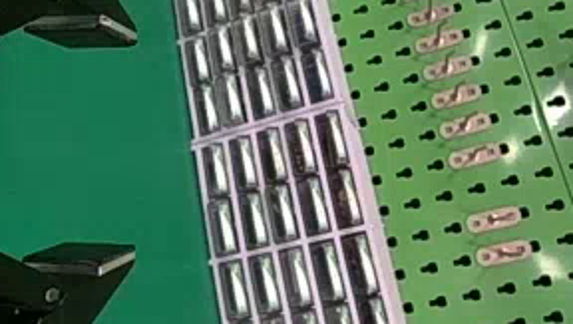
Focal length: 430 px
Q: Is the spot at pixel (10, 112) farther from the camera than the spot at pixel (263, 92)? (Y/N)
A: N
Q: How far back from the lens is the spot at pixel (309, 42), in centimetres?
A: 57.3
Q: What's the distance to the spot at pixel (532, 305) from the camera position, in centimetres?
A: 59.2
Q: The spot at pixel (381, 321) — depth, in centimetres?
A: 50.3
Q: Checking: how far is the spot at pixel (430, 136) from my camera right now, in centimetres?
A: 68.1
Q: depth from camera for the spot at pixel (325, 150)
[centimetres]
A: 55.9
Q: Based on this photo, what's the distance between the spot at pixel (381, 321) and the spot at pixel (532, 305), in centimetres?
A: 25.7
